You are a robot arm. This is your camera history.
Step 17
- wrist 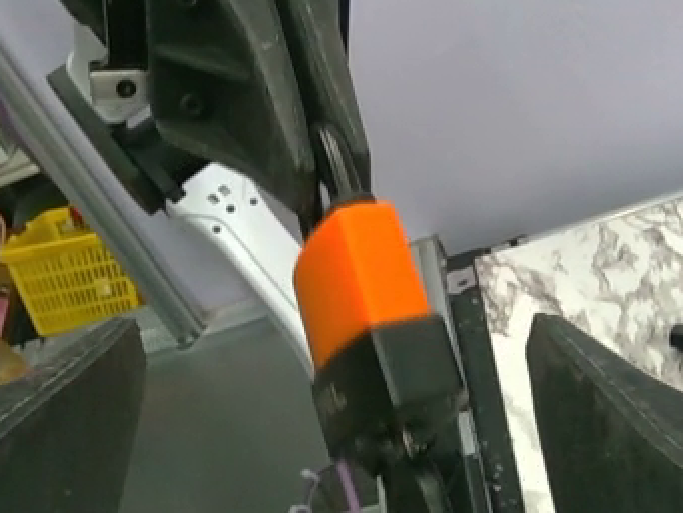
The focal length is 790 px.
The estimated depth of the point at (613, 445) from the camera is 3.8 inches.
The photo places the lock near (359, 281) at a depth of 5.7 inches.
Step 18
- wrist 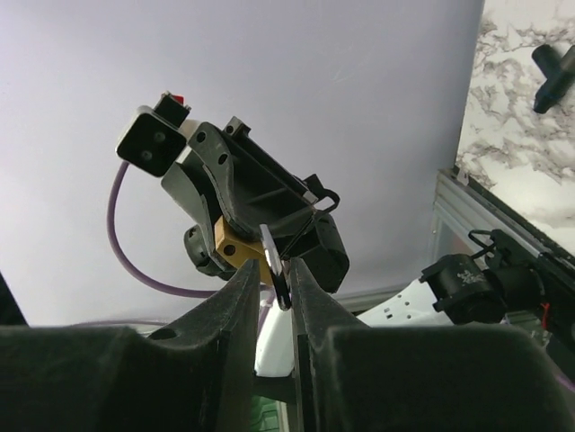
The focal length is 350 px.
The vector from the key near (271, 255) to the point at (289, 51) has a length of 19.6 inches.
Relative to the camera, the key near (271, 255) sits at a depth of 6.2 inches.
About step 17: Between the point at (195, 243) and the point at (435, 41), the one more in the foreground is the point at (435, 41).
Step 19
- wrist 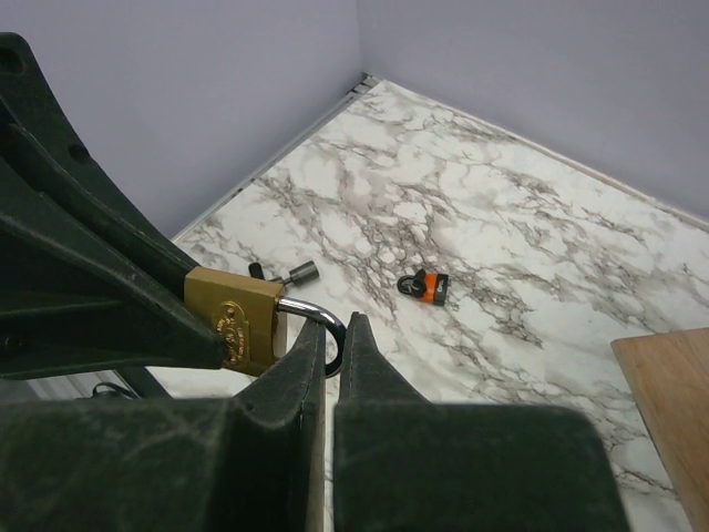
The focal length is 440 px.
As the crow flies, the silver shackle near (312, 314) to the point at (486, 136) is 29.9 inches.
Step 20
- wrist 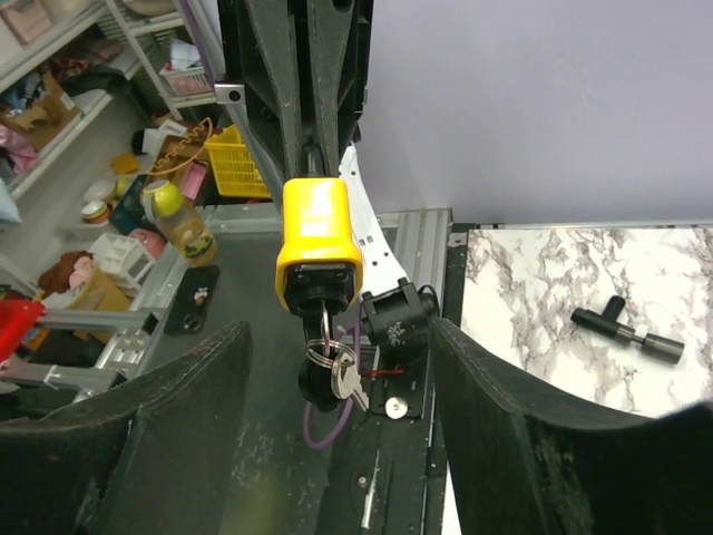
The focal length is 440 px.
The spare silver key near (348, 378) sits 6.8 inches from the camera.
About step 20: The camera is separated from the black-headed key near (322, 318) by 6.2 inches.
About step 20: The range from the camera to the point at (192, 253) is 33.1 inches.
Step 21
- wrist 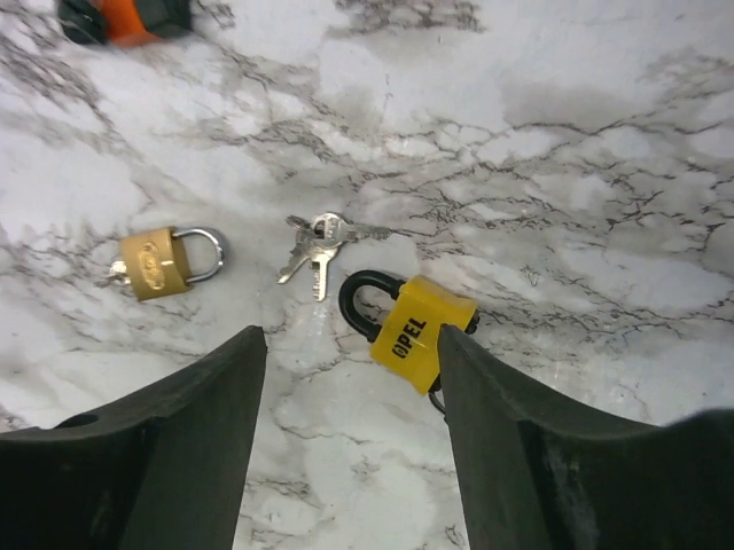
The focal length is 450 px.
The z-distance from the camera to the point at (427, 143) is 8.5 inches.
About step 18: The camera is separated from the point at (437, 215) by 29.4 inches.
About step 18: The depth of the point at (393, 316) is 19.2 inches.
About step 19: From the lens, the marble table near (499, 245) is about 26.6 inches away.
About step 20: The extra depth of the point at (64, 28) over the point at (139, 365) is 46.7 inches.
